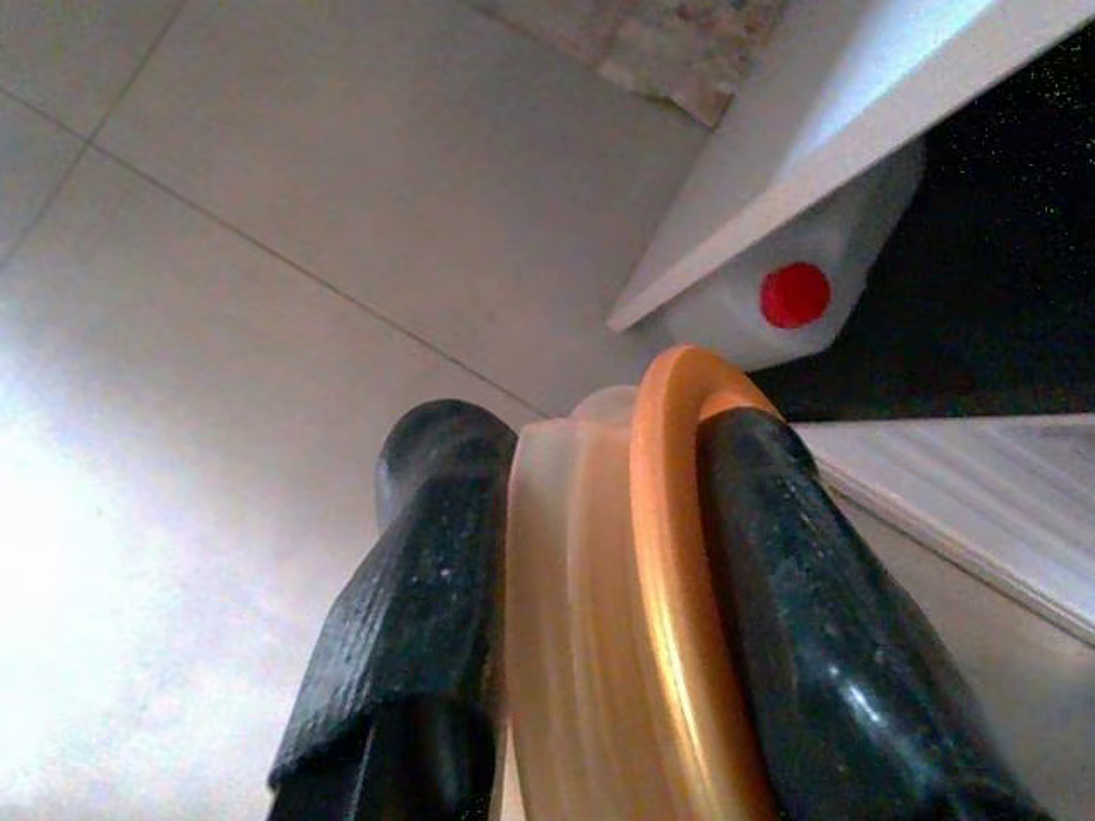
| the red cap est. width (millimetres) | 46 |
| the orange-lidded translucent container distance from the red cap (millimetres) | 429 |
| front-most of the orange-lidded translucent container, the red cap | orange-lidded translucent container |
